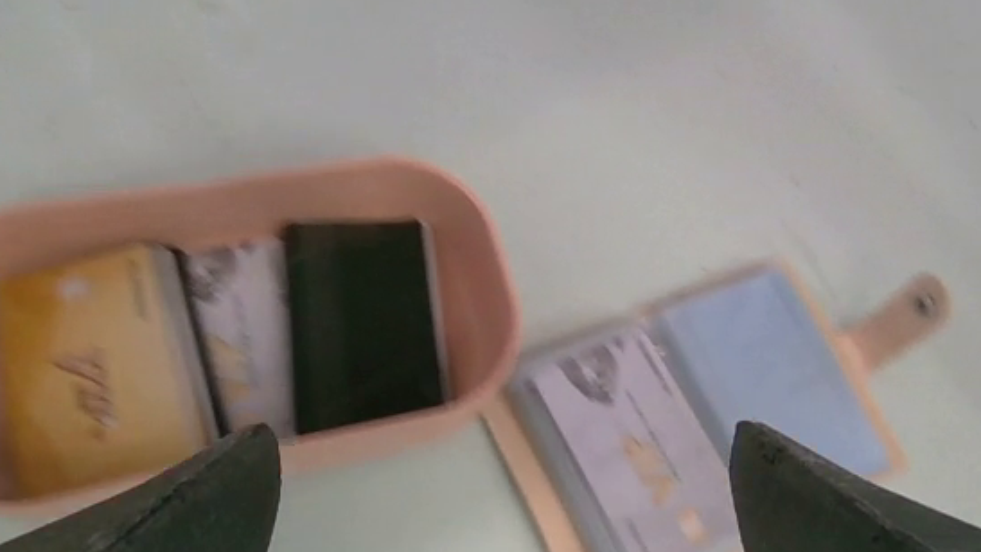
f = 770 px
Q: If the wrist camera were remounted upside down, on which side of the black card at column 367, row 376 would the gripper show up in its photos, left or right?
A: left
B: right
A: A
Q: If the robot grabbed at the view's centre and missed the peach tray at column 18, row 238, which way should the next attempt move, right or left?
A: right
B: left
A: B
